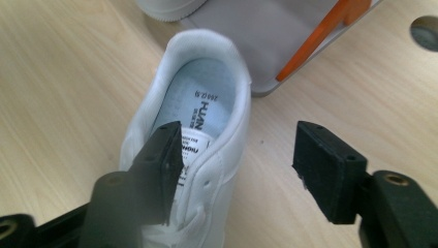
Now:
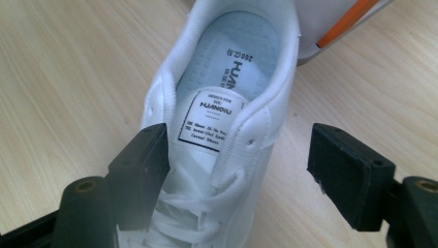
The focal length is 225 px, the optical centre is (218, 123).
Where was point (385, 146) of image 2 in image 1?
hidden
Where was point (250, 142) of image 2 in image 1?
[206, 183]
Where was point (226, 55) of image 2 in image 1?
[194, 96]
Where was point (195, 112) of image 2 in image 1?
hidden
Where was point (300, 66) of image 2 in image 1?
[263, 98]
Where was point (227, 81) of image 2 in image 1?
[196, 119]
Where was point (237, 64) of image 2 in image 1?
[204, 104]
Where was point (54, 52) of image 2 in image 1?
[40, 96]
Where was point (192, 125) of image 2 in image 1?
hidden
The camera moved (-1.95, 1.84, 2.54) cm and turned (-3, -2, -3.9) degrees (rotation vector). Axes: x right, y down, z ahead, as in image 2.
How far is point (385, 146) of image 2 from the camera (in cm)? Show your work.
Match in image 1: hidden, so can't triangulate
Estimated depth ≈ 19.9 cm
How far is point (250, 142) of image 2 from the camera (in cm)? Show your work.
Match in image 1: (206, 183)
Lens distortion: small
Without the rotation = (206, 183) rotated by (3, 2, 3.9) degrees = (210, 170)
Parallax in x = 210 - 250 = -40 px
Pixels from centre = 210 - 218 = -8 px
Depth = (focal length * move right - pixels from centre * move ahead) / parallax = (225 * (-1.95) - (-8) * 2.54) / (-40) = (-438.75 - (-20.32)) / (-40) = -418.43 / (-40) = 10.5 cm
